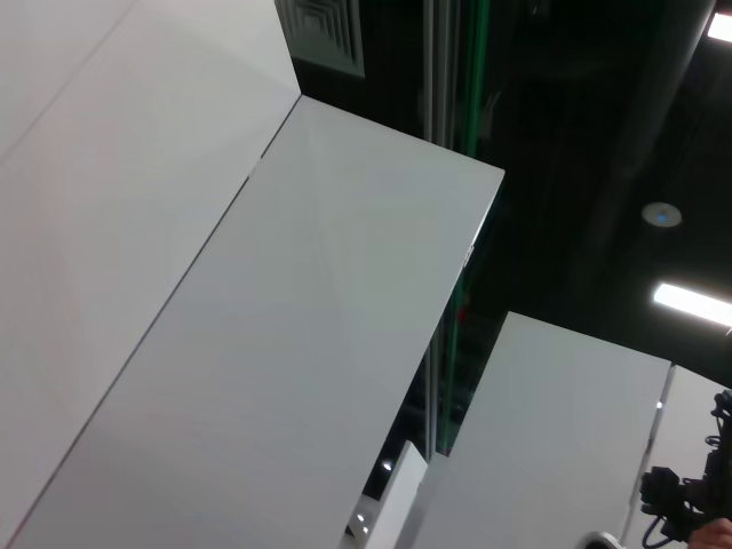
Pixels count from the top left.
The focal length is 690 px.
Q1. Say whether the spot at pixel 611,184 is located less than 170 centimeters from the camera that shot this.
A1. nope

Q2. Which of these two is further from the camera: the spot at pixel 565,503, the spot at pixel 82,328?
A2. the spot at pixel 565,503

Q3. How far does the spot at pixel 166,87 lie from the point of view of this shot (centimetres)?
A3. 91.2 centimeters

